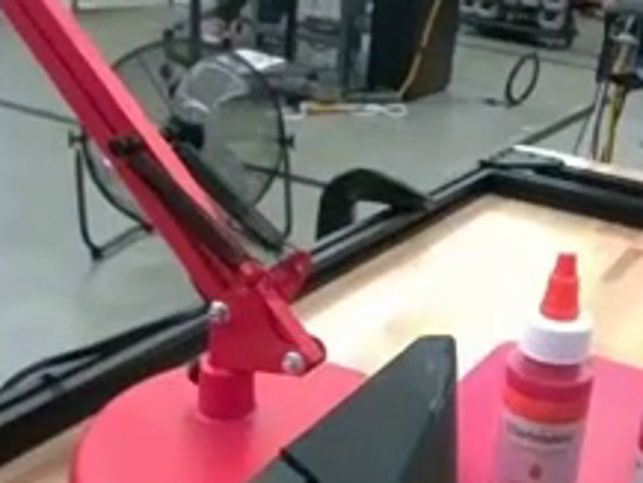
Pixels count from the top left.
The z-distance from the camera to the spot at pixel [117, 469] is 35.9 cm.
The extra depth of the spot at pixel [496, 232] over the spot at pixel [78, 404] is 21.9 cm.
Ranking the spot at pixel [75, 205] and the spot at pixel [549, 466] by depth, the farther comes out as the spot at pixel [75, 205].
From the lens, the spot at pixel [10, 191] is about 292.5 cm away.
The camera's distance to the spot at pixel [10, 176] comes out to 302.1 cm.
